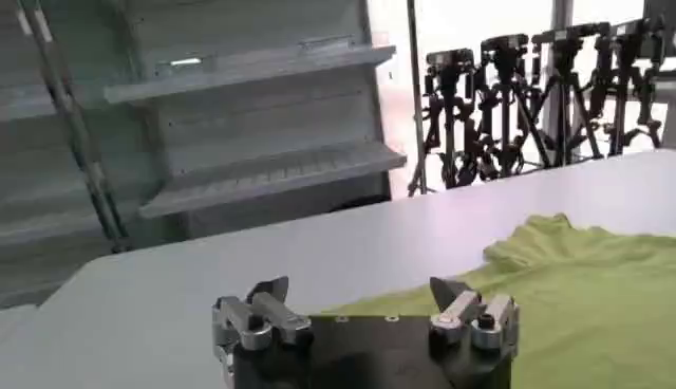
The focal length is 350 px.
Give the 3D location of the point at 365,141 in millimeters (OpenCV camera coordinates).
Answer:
(116, -250, 1516)

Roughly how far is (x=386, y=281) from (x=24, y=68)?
5.176 ft

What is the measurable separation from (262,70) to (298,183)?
1.221 ft

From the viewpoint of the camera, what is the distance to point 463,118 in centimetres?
124.3

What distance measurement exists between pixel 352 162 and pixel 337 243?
0.719m

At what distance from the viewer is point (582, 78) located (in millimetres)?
1732

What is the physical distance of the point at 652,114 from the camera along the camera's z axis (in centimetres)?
137.9

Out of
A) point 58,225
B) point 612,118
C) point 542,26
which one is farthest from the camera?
point 542,26

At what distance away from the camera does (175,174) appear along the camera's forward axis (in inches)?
56.48

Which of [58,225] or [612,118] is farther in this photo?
[612,118]

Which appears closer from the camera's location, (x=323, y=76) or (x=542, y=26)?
(x=323, y=76)

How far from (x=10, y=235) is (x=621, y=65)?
231.8cm

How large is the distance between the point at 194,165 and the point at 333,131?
59.4 centimetres

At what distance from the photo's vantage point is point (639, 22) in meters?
1.337

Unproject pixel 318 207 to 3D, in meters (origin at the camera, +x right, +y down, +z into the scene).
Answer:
(-0.091, 0.039, 1.542)

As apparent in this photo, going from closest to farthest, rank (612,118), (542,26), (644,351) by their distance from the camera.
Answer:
(644,351), (612,118), (542,26)

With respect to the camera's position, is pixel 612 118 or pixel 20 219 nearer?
pixel 20 219

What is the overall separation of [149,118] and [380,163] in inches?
35.40

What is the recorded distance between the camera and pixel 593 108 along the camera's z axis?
4.586 feet

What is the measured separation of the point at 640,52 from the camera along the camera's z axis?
1.384 metres

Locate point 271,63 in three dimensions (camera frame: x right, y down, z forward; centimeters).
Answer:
(-20.3, -40.7, 105.0)

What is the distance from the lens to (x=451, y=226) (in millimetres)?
551

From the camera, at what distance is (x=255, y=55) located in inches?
54.46
